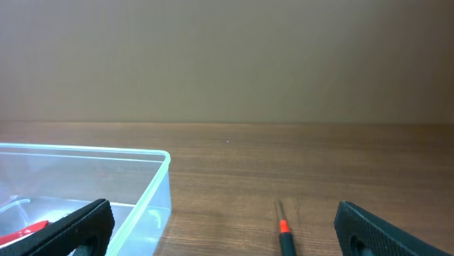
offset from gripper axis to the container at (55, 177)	Left: 0.270 m, down: 0.151 m.
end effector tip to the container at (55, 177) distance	0.380 m.
